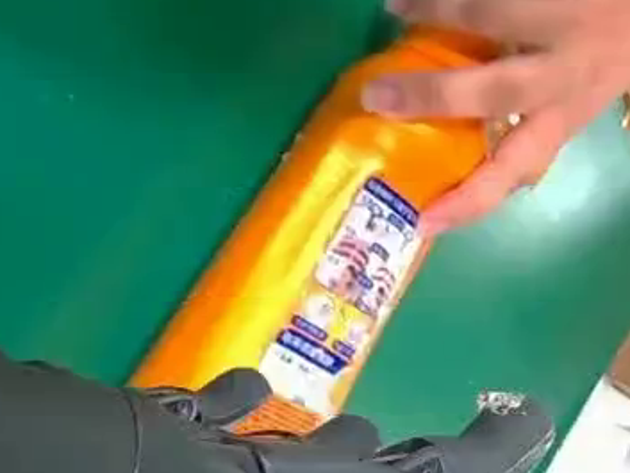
**Question:** At which pixel can you see the orange bottle, and how far away, in inches?
**Answer:** <323, 261>, 13 inches

**Question:** What is the Euclidean distance between pixel <165, 27> and pixel <373, 157>? No need to be exact.
**Answer:** 4 inches

